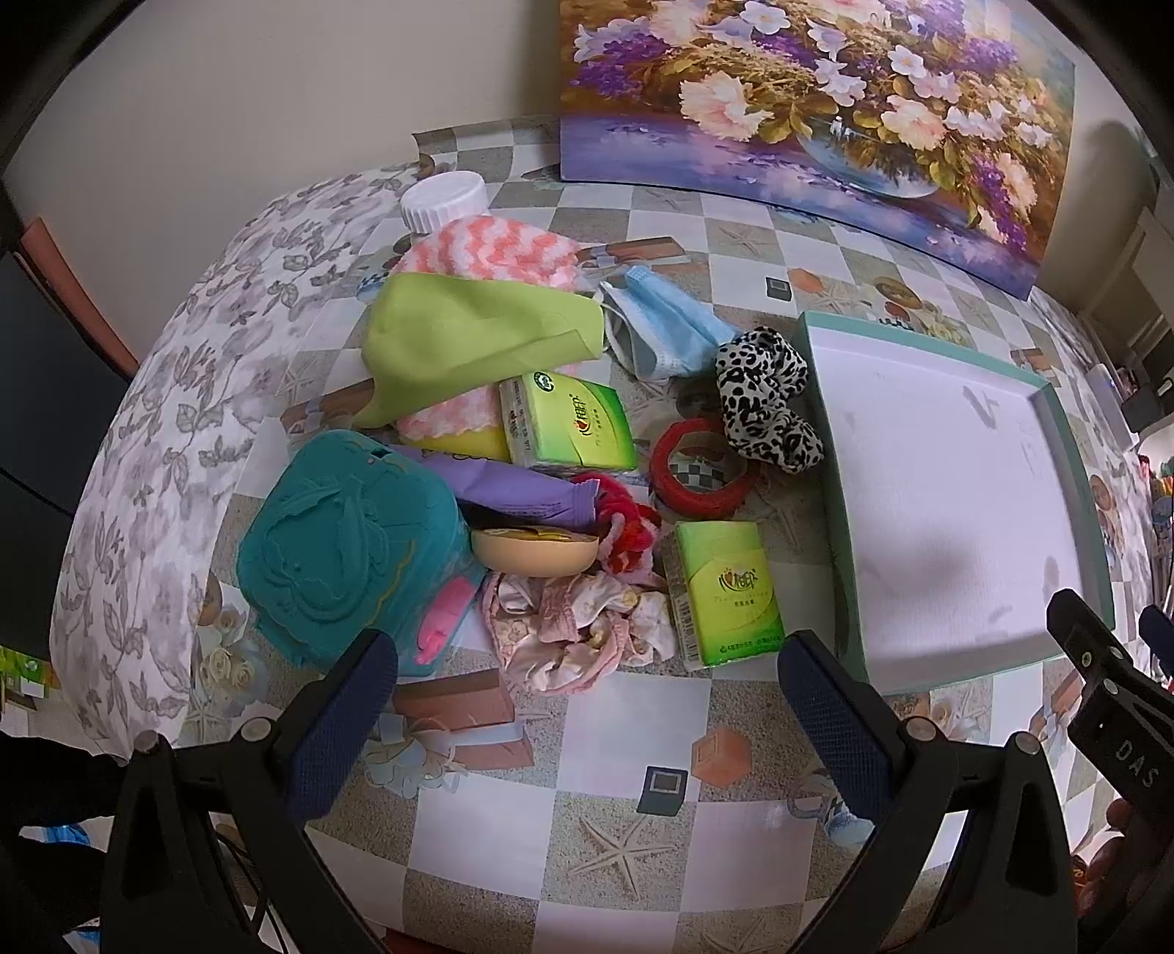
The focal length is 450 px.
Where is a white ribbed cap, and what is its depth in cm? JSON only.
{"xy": [438, 200], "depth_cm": 19.6}
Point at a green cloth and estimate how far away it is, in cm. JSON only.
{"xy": [442, 336], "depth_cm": 20.8}
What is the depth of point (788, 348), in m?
0.226
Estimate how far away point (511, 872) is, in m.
0.160
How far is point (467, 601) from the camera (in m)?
0.196
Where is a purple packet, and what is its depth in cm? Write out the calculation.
Pixel: (507, 488)
Edges: (489, 508), (499, 461)
Apparent size = √((499 − 489)² + (508 − 461)²) = 48 px
Actual size ≈ 2.0 cm
Depth = focal length × actual size / apparent size = 450 × 2.0 / 48 = 18.8 cm
